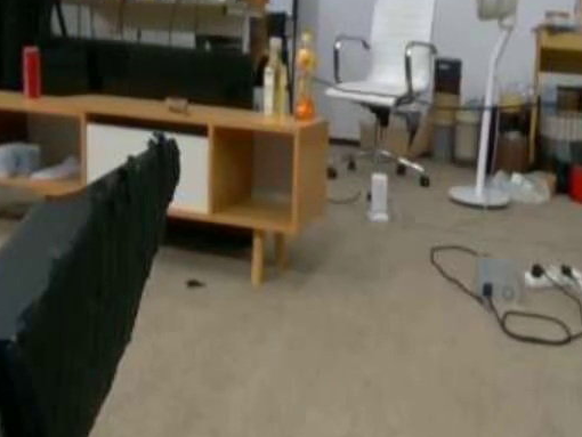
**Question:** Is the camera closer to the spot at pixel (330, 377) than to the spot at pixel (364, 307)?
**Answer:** Yes

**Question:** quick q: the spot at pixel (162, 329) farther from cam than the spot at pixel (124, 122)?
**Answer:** No

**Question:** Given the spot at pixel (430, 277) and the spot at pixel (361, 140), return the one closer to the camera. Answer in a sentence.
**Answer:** Comparing how far the spot at pixel (430, 277) and the spot at pixel (361, 140) are from the camera, the nearer is the spot at pixel (430, 277).

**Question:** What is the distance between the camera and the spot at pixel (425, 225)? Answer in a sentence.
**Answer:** The depth of the spot at pixel (425, 225) is 2.43 meters.

